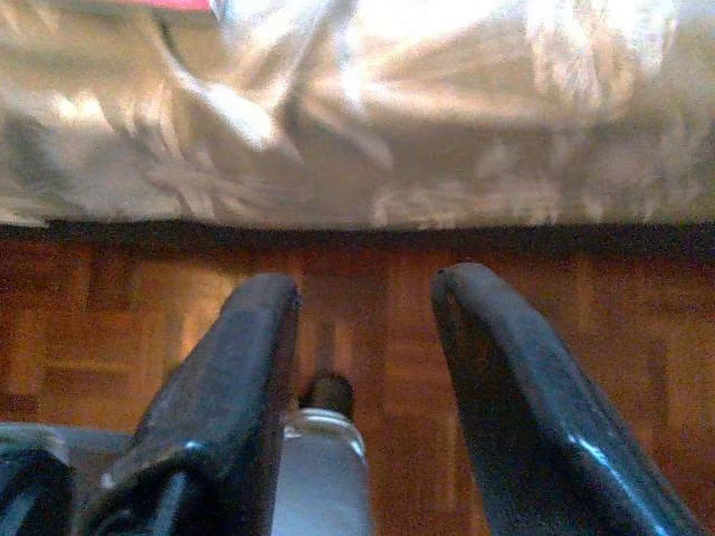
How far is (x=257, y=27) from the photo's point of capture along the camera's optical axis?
26.7 centimetres

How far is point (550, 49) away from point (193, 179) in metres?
0.285

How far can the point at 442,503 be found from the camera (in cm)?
65.9

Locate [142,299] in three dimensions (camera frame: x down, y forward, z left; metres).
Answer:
(0.055, 0.689, 0.325)

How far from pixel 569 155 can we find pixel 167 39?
0.999 ft

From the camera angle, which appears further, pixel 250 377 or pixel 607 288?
pixel 607 288

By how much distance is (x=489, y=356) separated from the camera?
0.073 meters

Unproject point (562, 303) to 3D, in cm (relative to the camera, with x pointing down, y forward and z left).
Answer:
(6.0, 68.0, -31.7)

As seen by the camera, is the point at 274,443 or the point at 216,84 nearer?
the point at 274,443

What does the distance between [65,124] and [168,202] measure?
0.424ft

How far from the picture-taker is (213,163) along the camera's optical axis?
35.2 centimetres

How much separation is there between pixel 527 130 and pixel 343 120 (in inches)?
5.36

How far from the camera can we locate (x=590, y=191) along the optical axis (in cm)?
42.0

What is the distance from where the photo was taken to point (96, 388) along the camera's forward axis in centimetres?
68.5

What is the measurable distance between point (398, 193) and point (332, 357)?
33.7cm

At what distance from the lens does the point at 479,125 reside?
0.320 m

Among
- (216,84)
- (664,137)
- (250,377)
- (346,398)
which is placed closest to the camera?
(250,377)

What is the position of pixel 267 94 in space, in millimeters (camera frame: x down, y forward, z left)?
(-107, 283, 55)

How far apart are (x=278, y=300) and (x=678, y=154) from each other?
0.401 metres

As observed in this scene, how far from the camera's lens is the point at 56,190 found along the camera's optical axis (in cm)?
40.3

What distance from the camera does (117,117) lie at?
0.984ft

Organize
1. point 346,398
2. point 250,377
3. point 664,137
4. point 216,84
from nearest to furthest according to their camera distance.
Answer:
1. point 250,377
2. point 216,84
3. point 664,137
4. point 346,398

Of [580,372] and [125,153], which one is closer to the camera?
[580,372]
